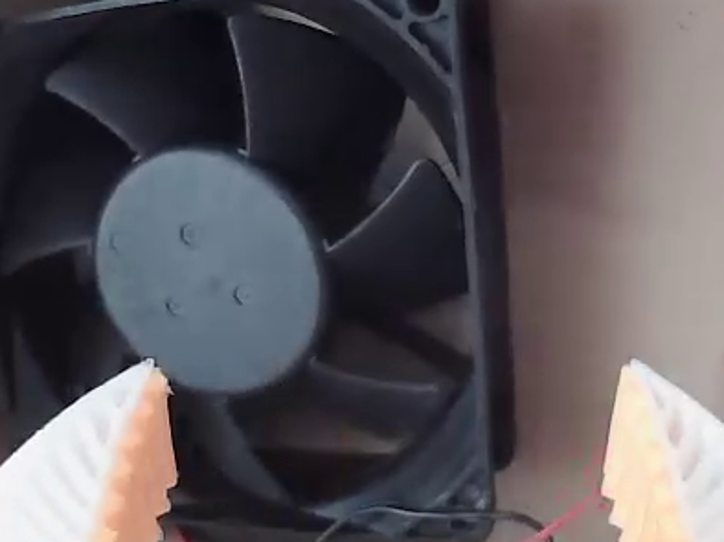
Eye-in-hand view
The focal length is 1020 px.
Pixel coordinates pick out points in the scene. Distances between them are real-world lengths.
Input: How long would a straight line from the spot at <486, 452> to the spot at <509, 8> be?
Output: Around 2.9 inches.
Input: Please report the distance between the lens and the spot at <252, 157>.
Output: Somewhere near 6.2 inches.
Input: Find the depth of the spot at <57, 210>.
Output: Depth: 6.8 inches.
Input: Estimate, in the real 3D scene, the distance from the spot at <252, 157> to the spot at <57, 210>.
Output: Best guess: 1.6 inches.
